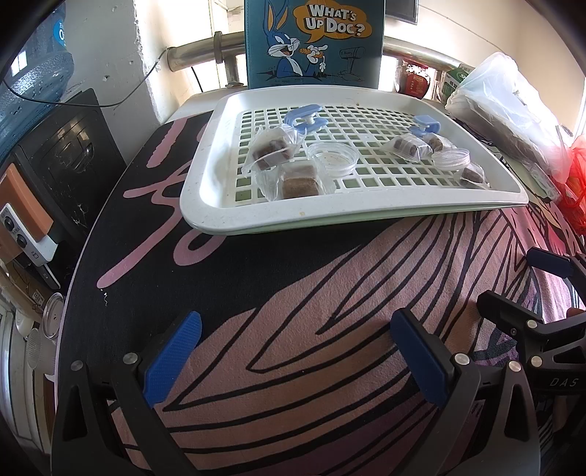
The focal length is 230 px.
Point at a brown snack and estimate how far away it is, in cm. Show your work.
Position in the image: (293, 187)
Opposite edges: (281, 189), (317, 185)
Size in the image = √((317 − 281)² + (189 − 185)²) = 36 px
True size ≈ 2.2 cm
Depth = focal length × true size ÷ size in the image = 230 × 2.2 ÷ 36 = 14.1 cm
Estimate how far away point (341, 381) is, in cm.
9.3
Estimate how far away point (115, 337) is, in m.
0.100
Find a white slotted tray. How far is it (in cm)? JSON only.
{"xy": [220, 200], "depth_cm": 14.6}
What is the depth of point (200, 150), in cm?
15.1
